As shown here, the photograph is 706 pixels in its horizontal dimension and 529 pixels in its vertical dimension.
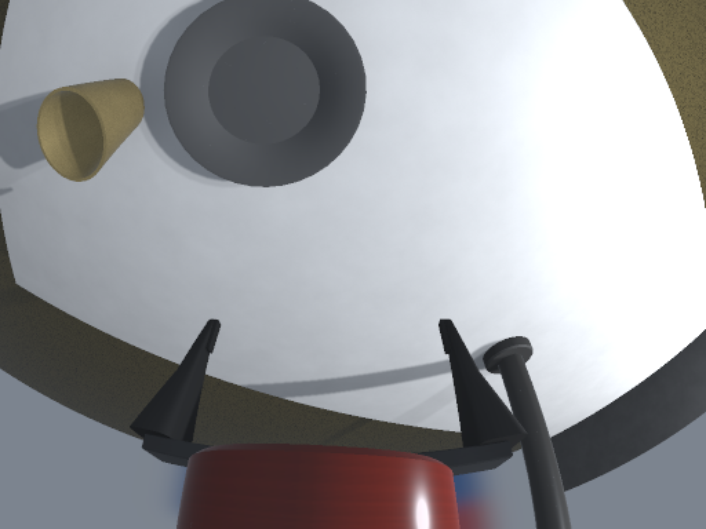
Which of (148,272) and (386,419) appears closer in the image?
(148,272)

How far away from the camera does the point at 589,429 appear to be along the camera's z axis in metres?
0.876

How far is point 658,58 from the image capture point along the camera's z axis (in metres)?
0.672

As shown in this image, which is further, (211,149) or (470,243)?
(470,243)

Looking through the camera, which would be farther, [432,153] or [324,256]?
[324,256]

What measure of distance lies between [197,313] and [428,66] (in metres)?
0.406

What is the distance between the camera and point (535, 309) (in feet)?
1.441

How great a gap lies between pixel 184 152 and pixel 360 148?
16.7 cm

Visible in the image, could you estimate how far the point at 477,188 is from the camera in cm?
30.6

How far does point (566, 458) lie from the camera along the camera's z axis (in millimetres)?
898

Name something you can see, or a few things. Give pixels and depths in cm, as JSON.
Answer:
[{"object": "cup", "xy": [80, 126], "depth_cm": 20.3}, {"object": "plate", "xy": [265, 90], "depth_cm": 23.4}]

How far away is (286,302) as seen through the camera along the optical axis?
404 millimetres

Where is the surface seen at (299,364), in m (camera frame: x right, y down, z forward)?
(-0.085, 0.160, 0.502)

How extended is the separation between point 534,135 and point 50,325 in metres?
2.738

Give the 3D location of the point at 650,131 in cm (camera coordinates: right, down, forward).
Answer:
(35.1, -15.7, 24.7)

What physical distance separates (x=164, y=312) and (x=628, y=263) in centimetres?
71.0

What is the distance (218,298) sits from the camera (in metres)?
0.396

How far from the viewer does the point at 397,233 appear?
34.0 cm
